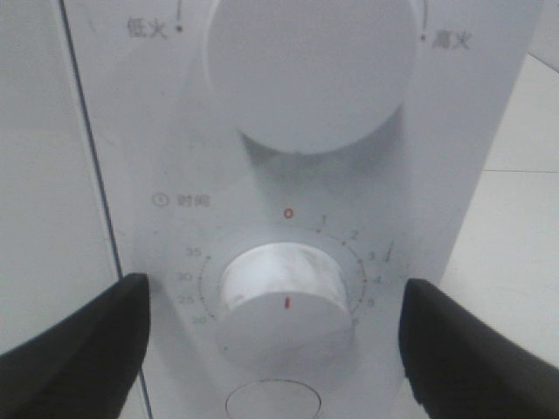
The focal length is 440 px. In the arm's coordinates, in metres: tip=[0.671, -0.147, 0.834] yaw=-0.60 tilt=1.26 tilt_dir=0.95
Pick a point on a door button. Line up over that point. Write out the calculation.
Door button: pixel (272, 404)
Going straight down, the gripper lands at: (280, 306)
Gap right in the picture: about 0.002 m
Gap up in the picture: about 0.003 m
Picture right, in the arm's axes = (cos(yaw), sin(yaw)) = (cos(-0.60), sin(-0.60)) = (0.825, -0.565)
Picture up, in the arm's axes = (-sin(yaw), cos(yaw)) = (0.565, 0.825)
Move = gap right * picture right + gap up * picture up = 0.002 * (0.825, -0.565) + 0.003 * (0.565, 0.825) = (0.003, 0.001) m
New position = tip + move = (0.671, -0.147) + (0.003, 0.001) = (0.674, -0.146) m
Distance to move = sqrt(0.003^2 + 0.001^2) = 0.003 m
Lined up before the move (within 0.02 m)? 0.003 < 0.02, so yes
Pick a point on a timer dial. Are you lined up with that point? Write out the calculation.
Timer dial: pixel (279, 301)
Going straight down, the gripper lands at: (280, 306)
Gap right in the picture: about -0.001 m
Gap up in the picture: about -0.007 m
Picture right, in the arm's axes = (cos(yaw), sin(yaw)) = (cos(-0.60), sin(-0.60)) = (0.825, -0.565)
Picture up, in the arm's axes = (-sin(yaw), cos(yaw)) = (0.565, 0.825)
Move = gap right * picture right + gap up * picture up = -0.001 * (0.825, -0.565) + (-0.007) * (0.565, 0.825) = (-0.005, -0.005) m
New position = tip + move = (0.671, -0.147) + (-0.005, -0.005) = (0.666, -0.152) m
Distance to move = sqrt((-0.005)^2 + (-0.005)^2) = 0.007 m
Lined up (within 0.02 m)? 0.007 < 0.02, so yes
